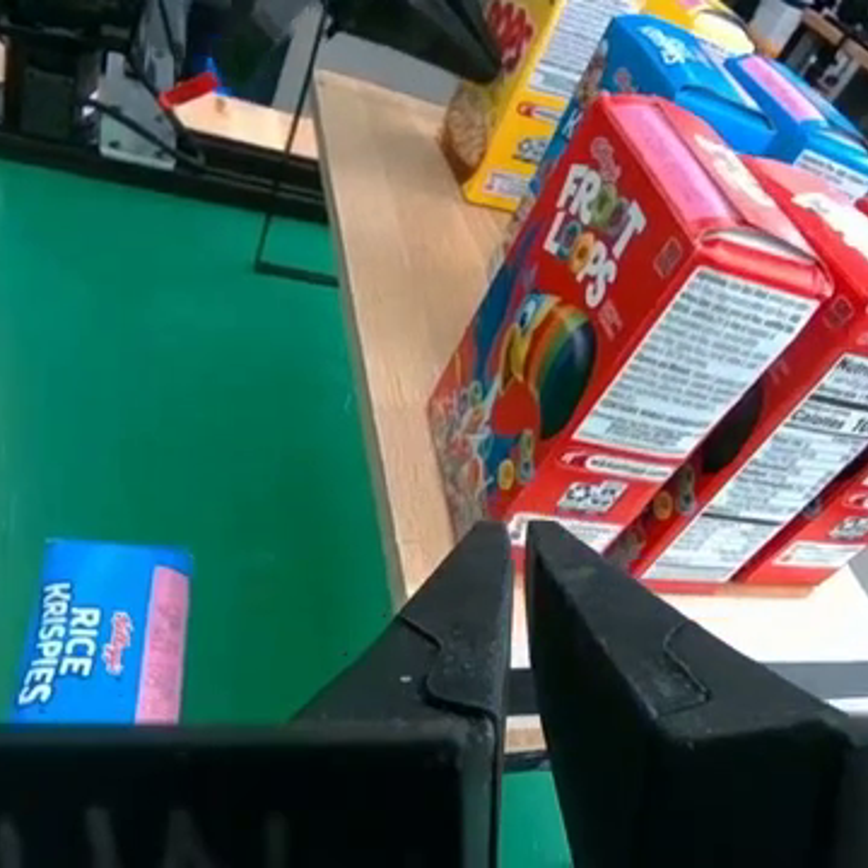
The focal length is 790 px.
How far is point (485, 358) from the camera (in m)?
0.241
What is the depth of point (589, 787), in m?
0.075
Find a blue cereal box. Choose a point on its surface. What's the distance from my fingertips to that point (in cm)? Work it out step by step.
Where the fingertips would meet: pixel (531, 567), depth ≈ 10.9 cm
Blue cereal box: pixel (102, 671), depth ≈ 19.7 cm
Ahead = object depth - fingertip depth = 19.7 - 10.9 = 8.8 cm
Right of the fingertips ≈ -9.9 cm
Down from the fingertips ≈ 4.1 cm
Distance = sqrt(ahead^2 + right^2 + down^2) = sqrt(8.8^2 + (-9.9)^2 + 4.1^2) = 13.9 cm
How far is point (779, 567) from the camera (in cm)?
26.9
